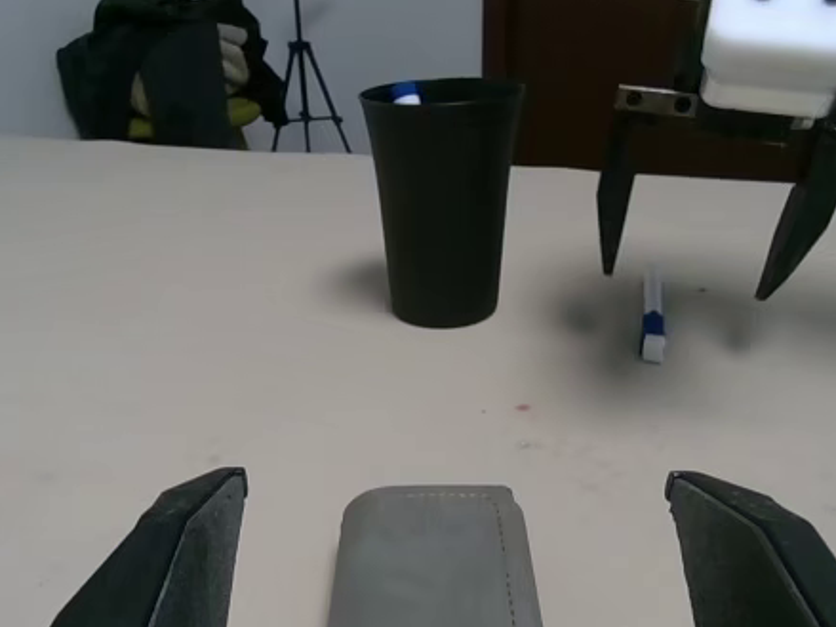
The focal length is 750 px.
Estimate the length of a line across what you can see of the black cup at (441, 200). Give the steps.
Real span ~ 13.4 cm
Endpoints: (441, 80), (441, 326)
Span in pixels = 326 - 80 = 246 px
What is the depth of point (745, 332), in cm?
38.3
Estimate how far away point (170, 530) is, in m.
0.093
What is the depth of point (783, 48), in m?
0.230
